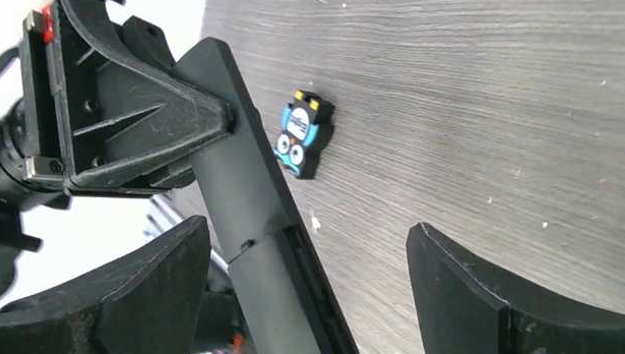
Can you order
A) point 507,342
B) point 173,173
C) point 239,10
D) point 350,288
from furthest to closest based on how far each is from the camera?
point 239,10
point 350,288
point 173,173
point 507,342

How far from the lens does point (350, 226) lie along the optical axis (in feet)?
1.170

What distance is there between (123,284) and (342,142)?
29.1cm

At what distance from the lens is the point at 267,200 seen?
17.2 centimetres

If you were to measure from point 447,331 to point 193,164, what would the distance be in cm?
13.2

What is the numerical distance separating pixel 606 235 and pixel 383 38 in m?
0.204

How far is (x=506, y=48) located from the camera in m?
0.259

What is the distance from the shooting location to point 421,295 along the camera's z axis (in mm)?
130

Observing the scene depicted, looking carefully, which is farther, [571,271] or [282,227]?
[571,271]

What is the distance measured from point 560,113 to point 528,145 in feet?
0.077

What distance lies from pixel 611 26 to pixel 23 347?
0.265 meters

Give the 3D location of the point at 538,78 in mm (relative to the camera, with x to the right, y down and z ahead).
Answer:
(126, -55, 244)

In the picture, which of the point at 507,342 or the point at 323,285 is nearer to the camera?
the point at 507,342

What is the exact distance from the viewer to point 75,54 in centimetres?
21.4

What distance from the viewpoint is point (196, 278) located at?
0.447 ft

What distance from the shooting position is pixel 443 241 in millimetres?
123

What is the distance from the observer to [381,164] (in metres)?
0.333

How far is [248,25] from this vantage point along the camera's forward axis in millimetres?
500

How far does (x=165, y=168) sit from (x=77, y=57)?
0.221 ft

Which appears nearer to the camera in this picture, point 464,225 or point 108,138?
point 108,138

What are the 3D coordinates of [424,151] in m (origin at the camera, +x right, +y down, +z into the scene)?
(0.077, -0.018, 0.303)

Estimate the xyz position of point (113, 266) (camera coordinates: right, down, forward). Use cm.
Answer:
(-4.6, 2.1, 10.2)

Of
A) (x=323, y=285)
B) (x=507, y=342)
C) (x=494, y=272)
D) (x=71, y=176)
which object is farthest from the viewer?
(x=71, y=176)
